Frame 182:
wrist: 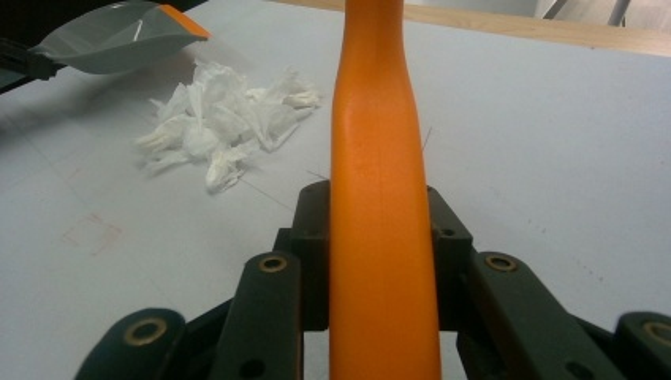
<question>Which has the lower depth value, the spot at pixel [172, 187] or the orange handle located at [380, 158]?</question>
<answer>The orange handle located at [380, 158].</answer>
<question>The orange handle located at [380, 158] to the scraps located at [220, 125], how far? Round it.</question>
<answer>23 centimetres.</answer>
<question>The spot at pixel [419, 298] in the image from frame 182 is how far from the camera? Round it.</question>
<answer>7 centimetres.</answer>
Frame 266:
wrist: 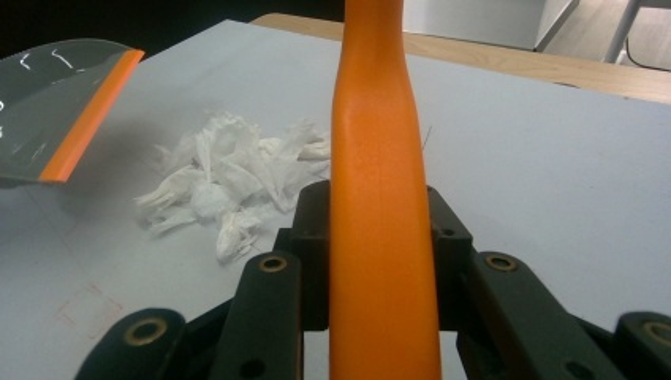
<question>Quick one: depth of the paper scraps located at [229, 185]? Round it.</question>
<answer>26 centimetres.</answer>
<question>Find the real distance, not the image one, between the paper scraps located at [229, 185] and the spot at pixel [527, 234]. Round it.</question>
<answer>21 centimetres.</answer>
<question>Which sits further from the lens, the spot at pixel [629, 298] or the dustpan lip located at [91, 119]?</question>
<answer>The dustpan lip located at [91, 119].</answer>
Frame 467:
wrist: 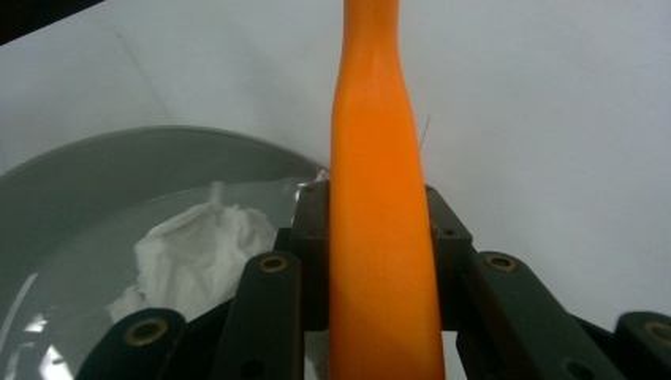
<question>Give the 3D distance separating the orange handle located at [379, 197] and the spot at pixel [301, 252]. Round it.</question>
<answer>2 centimetres.</answer>
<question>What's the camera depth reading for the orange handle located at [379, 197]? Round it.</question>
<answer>8 centimetres.</answer>
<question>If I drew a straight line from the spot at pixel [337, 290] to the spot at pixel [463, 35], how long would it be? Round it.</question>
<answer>19 centimetres.</answer>
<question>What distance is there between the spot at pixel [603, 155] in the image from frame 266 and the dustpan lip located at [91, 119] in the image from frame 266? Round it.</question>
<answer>38 centimetres.</answer>
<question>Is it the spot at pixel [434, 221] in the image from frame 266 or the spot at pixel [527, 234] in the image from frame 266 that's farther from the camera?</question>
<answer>The spot at pixel [527, 234] in the image from frame 266.</answer>
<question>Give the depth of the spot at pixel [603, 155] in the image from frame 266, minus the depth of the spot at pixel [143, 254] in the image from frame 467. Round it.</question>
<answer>10 centimetres.</answer>
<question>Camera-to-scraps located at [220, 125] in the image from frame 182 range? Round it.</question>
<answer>28 centimetres.</answer>
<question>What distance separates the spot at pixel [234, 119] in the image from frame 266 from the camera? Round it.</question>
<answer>29 centimetres.</answer>
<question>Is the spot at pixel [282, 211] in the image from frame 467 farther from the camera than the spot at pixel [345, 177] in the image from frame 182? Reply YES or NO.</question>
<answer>YES.</answer>
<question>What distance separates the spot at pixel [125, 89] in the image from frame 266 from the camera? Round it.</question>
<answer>47 centimetres.</answer>
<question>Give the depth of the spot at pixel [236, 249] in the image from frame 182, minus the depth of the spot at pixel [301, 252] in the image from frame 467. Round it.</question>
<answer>14 centimetres.</answer>
